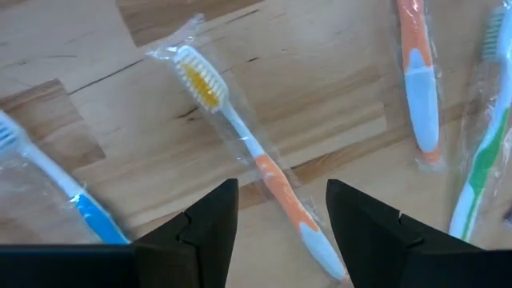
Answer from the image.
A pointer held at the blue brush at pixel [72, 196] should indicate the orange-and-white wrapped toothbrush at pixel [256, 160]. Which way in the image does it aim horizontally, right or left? right
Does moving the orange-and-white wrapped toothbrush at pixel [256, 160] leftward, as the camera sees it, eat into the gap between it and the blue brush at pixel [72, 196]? yes
